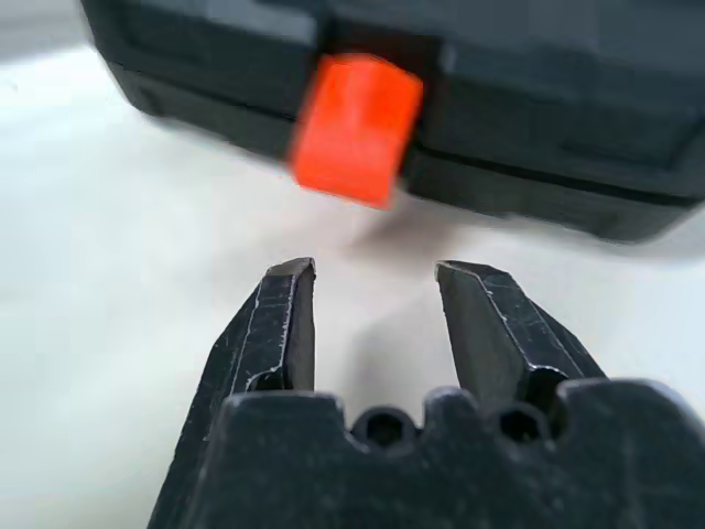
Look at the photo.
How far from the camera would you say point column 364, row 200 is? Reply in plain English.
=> Point column 364, row 200 is at a depth of 4.7 in.
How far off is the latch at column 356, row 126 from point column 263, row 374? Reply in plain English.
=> The real-world distance between point column 263, row 374 and the latch at column 356, row 126 is approximately 3.0 in.
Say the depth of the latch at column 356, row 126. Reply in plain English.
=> The distance between the lens and the latch at column 356, row 126 is 4.6 in.
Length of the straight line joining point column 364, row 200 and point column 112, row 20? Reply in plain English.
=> The distance from point column 364, row 200 to point column 112, row 20 is 4.3 in.
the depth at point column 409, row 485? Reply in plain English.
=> The distance between the lens and point column 409, row 485 is 1.9 in.
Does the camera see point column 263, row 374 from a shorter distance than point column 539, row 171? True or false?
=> True.
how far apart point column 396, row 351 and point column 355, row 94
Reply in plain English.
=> The distance from point column 396, row 351 to point column 355, row 94 is 2.9 in.
